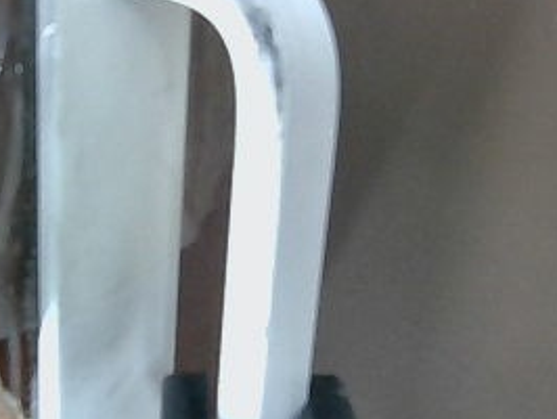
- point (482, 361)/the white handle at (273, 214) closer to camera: The white handle at (273, 214).
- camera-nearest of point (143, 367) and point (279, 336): Point (279, 336).
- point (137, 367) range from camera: 0.15 metres.
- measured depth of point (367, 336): 0.32 metres.
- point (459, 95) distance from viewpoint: 0.28 metres.
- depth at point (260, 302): 0.13 metres.
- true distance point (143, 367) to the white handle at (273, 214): 0.04 metres.
